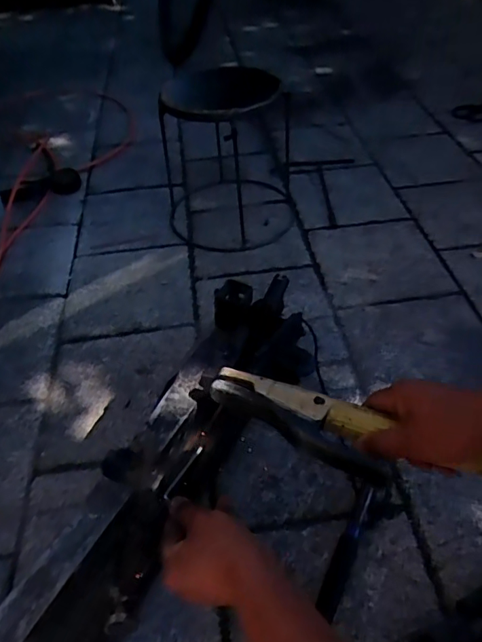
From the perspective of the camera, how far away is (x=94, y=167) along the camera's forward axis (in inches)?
48.70

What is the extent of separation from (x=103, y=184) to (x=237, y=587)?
3.452ft

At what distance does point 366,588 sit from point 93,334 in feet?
1.923

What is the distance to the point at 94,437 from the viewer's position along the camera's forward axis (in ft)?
2.310

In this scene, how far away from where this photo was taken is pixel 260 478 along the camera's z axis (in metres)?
0.650

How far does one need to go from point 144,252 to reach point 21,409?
0.411 meters

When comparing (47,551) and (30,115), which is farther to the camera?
(30,115)

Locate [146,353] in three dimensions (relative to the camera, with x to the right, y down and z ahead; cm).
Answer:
(-16.3, 5.6, 81.4)

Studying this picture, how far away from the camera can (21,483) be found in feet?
2.163

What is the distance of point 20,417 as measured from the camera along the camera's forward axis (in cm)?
72.9

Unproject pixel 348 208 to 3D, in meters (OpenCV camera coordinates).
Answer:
(0.241, -0.252, 1.060)

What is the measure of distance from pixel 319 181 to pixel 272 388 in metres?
0.757

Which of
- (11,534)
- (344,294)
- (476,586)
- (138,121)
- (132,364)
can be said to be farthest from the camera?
(138,121)

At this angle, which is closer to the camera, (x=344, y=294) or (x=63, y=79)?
(x=344, y=294)

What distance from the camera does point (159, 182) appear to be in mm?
1144

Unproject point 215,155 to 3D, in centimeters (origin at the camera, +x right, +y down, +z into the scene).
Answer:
(-6.3, -40.7, 116.2)

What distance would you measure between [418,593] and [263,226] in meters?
0.745

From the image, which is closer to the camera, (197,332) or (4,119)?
(197,332)

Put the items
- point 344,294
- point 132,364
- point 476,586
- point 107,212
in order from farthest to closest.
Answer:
point 107,212, point 344,294, point 132,364, point 476,586

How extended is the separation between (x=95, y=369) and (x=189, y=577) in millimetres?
440

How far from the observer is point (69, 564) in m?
0.417

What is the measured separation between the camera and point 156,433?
0.519m

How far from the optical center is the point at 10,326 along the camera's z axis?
2.809 feet
